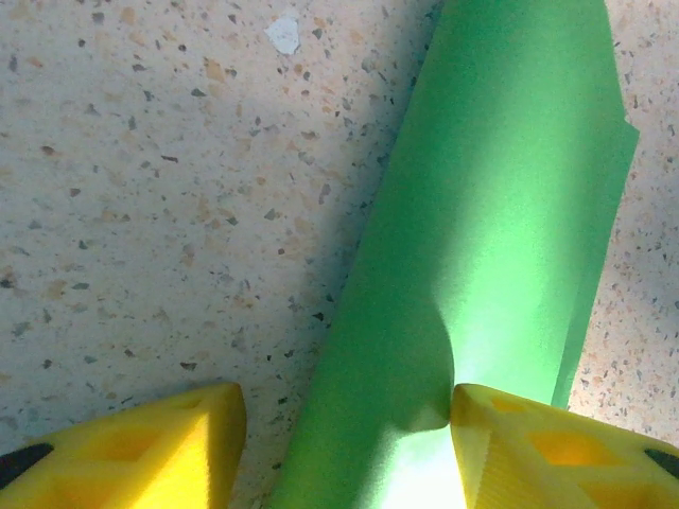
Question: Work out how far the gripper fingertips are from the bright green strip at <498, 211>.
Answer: 5.6 cm away.

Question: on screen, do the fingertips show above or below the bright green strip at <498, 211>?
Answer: In the photo, the fingertips are below the bright green strip at <498, 211>.

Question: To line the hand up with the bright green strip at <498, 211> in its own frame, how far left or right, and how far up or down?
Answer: It's 3.4 cm right and 3.9 cm up.

